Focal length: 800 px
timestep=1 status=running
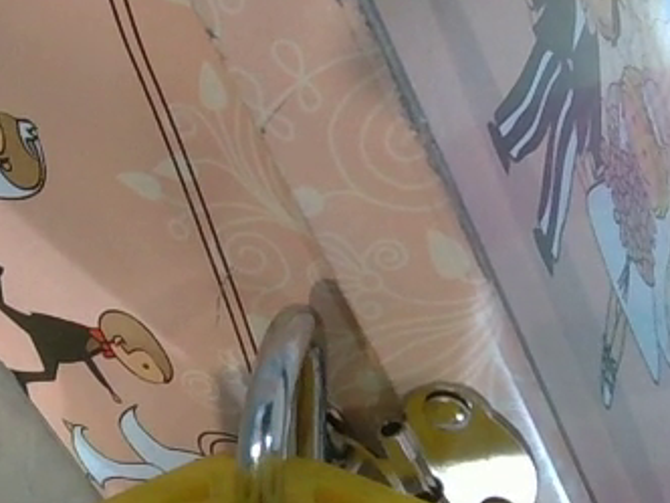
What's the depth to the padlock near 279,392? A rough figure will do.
0.08 metres
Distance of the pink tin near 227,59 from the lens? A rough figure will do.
0.07 metres
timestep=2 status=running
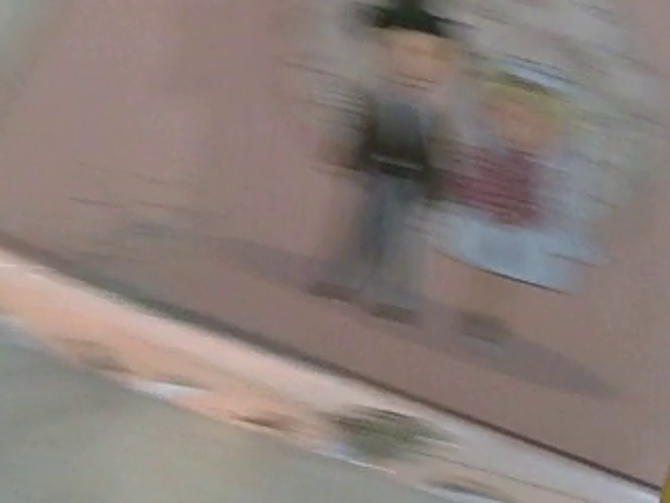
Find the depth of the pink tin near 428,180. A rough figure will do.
0.21 metres
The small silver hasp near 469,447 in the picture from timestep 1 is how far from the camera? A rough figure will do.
0.09 metres
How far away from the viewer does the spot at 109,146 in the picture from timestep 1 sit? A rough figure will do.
0.09 metres
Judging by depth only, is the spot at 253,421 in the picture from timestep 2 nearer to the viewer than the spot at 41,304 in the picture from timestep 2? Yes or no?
No
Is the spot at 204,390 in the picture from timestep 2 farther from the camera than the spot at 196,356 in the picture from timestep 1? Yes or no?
Yes
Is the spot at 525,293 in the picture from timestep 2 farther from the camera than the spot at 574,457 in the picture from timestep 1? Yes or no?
Yes
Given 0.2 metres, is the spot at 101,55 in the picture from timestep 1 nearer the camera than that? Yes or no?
Yes
